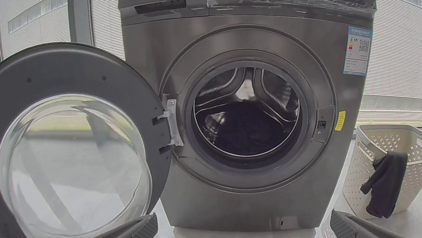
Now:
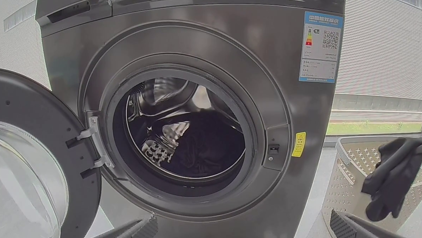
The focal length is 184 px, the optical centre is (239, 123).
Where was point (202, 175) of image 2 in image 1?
[254, 153]
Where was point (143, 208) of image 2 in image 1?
[202, 183]
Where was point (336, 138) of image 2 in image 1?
hidden
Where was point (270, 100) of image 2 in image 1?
[322, 87]
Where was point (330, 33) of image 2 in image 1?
[364, 41]
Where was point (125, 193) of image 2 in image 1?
[187, 170]
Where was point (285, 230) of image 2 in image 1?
[321, 199]
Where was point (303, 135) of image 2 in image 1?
[344, 113]
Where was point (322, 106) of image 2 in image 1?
[357, 93]
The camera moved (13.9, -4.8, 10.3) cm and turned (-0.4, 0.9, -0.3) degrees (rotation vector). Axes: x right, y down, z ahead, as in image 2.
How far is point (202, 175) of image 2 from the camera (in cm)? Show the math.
In image 1: (254, 153)
Lens distortion: small
With the camera's turn undone = (254, 153) rotated by (0.4, -0.9, 0.3) degrees = (251, 152)
Disparity in x = 251 - 202 = 49 px
Pixels from centre = 251 - 239 = 12 px
Depth = (focal length × move right - pixels from centre × move ahead) / disparity = (184 × 13.9 - 12 × 10.3) / 49 = (2557.6 - 123.6) / 49 = 2434 / 49 = 49.7 cm
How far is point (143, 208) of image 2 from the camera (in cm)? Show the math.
In image 1: (202, 183)
Lens distortion: too large to triangulate
Estimated depth ≈ 43.2 cm
